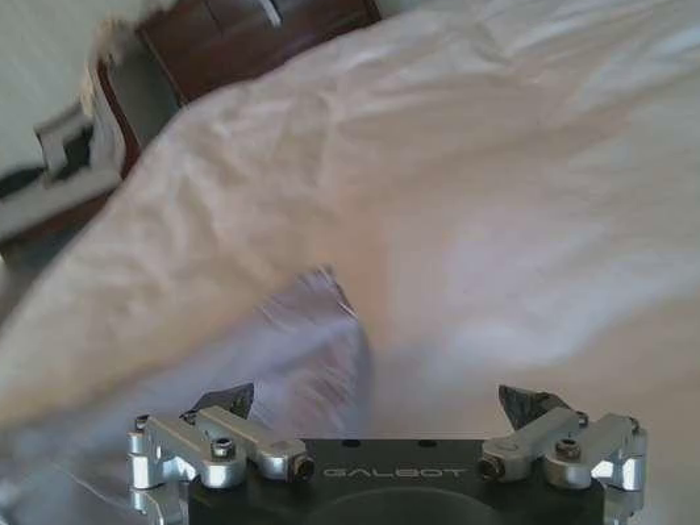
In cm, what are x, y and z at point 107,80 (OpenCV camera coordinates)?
(-119.5, -89.5, 254.6)

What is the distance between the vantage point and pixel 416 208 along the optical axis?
0.481m

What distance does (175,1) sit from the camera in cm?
259.8

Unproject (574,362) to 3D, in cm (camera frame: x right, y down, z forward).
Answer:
(12.7, 5.7, 28.9)

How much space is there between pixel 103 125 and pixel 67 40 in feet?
2.940

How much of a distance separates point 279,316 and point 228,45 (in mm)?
2704

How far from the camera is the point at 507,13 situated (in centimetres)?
88.5

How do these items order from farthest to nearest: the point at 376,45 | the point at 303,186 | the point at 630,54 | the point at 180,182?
1. the point at 376,45
2. the point at 180,182
3. the point at 303,186
4. the point at 630,54

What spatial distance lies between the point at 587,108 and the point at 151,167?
34.67 inches

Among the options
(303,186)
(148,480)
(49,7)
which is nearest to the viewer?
(148,480)

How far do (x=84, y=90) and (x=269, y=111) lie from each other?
6.671 feet

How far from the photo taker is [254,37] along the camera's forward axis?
266.6cm

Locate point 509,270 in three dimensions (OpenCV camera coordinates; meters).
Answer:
(0.114, 0.006, 0.366)

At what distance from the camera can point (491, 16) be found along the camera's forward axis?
92.1cm

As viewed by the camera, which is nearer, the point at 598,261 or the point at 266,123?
the point at 598,261

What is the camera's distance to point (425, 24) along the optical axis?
3.560ft

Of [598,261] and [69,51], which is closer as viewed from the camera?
[598,261]

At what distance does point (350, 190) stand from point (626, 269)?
0.321 metres

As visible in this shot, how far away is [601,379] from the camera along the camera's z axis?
273 millimetres

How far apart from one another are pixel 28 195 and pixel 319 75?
269.9 centimetres

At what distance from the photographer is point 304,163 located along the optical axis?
708 mm

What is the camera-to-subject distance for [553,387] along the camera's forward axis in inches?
11.17
